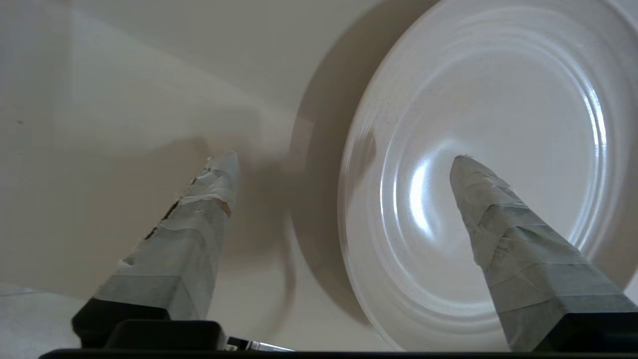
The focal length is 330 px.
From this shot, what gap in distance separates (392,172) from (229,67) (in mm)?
91

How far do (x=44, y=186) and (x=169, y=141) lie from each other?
4.9cm

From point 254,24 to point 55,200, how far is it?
0.107 meters

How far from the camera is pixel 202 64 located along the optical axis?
0.134 m

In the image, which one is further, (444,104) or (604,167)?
(604,167)

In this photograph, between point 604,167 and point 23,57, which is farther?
point 604,167

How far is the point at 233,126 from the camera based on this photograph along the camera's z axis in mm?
141

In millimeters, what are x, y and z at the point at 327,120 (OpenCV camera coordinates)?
(3, -30, 153)

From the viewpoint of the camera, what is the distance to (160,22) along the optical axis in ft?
0.417

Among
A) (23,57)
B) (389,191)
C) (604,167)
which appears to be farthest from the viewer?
(604,167)

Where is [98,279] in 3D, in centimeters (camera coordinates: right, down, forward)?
(-9.4, 4.1, 13.5)

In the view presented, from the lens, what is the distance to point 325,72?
0.149 metres

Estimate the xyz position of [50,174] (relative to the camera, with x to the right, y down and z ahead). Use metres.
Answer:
(-0.105, -0.003, 0.124)

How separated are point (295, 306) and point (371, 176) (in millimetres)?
76

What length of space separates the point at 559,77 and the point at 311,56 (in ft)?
0.490

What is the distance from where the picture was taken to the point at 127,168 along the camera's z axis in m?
0.132

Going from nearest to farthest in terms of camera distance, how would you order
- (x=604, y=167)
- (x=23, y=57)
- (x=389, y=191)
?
(x=23, y=57)
(x=389, y=191)
(x=604, y=167)

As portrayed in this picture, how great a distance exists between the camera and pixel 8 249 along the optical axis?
124 mm

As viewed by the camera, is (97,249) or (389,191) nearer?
(97,249)

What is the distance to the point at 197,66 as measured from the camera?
0.438 feet

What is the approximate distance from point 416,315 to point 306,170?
0.104 m

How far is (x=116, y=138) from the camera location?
0.424ft

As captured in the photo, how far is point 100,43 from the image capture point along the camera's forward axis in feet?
0.401
